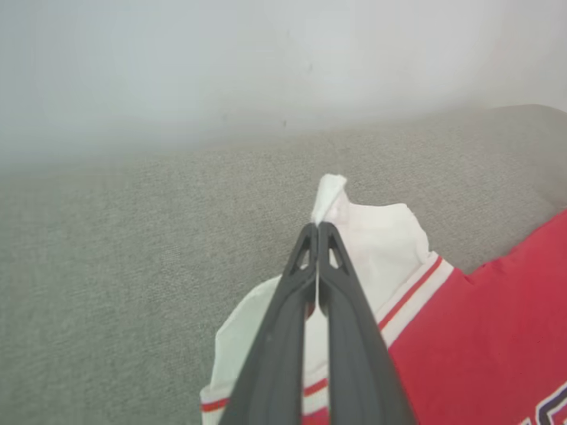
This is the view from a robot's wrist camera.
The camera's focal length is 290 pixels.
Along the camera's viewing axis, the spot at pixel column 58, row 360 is 13.9 cm out.
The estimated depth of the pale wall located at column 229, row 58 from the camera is 35.7 cm.
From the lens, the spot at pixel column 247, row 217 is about 20.9 cm away.
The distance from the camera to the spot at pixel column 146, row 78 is 33.6 cm.
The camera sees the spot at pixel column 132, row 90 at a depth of 33.9 cm.
